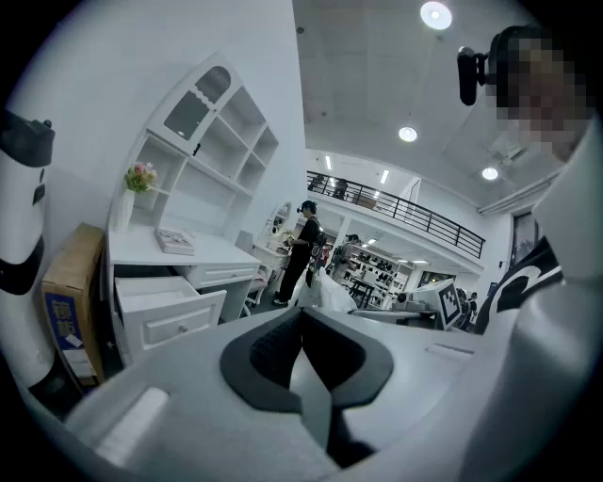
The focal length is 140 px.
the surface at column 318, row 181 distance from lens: 17.2 feet
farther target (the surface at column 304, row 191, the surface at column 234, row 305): the surface at column 304, row 191
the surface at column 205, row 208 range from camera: 3.8 feet
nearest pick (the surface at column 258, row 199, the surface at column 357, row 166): the surface at column 258, row 199
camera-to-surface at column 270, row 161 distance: 4.3 feet
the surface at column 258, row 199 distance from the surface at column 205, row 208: 2.4 feet
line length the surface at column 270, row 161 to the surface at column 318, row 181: 14.1 feet
